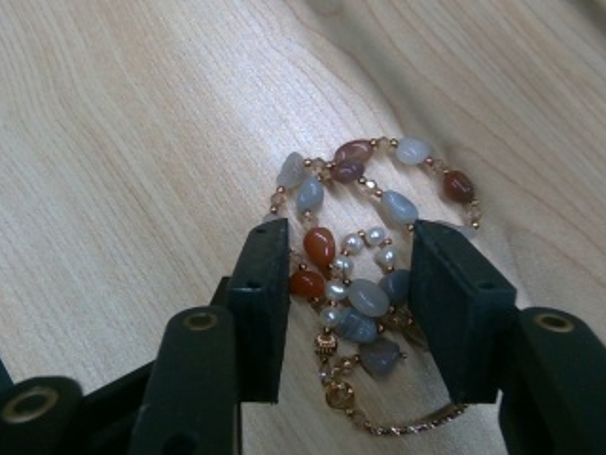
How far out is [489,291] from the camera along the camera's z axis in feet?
0.218

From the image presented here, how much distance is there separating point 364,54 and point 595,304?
3.74 inches

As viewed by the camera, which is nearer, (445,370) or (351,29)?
(445,370)

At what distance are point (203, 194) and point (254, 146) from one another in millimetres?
20

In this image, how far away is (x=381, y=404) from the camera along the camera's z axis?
10.5 cm

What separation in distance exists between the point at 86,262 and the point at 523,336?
0.108 metres

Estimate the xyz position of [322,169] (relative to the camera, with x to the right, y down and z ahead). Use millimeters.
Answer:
(6, -16, 116)

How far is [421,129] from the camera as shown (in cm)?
11.7

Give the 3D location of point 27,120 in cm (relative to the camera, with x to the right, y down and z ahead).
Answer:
(-8.1, -3.1, 12.3)

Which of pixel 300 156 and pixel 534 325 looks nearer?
pixel 534 325

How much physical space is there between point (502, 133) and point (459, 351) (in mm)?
73

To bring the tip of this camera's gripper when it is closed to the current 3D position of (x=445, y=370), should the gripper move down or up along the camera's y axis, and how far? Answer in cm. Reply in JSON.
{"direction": "down", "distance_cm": 2.1}

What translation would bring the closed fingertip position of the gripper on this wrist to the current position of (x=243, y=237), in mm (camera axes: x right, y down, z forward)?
(-29, -4, 2)

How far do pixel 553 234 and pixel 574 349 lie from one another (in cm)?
6.1

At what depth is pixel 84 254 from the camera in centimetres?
11.5

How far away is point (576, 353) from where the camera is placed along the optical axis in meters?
0.058

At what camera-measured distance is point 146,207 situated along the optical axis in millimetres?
117

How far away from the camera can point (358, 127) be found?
0.387 feet

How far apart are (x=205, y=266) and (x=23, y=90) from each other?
7.7 cm

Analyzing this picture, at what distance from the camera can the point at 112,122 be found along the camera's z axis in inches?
4.79

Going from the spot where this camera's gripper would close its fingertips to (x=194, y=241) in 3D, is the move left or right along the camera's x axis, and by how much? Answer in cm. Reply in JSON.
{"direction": "left", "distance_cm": 4.2}

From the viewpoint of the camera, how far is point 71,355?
111 millimetres

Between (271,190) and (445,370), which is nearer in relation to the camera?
(445,370)

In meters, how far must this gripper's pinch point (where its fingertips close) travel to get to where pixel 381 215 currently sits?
0.014

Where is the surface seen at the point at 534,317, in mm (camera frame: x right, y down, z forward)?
(38, 15, 66)
